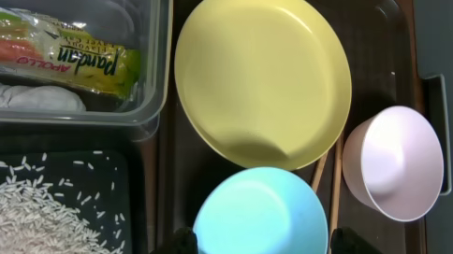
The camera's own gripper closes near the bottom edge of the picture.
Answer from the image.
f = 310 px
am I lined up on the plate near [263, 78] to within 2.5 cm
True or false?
True
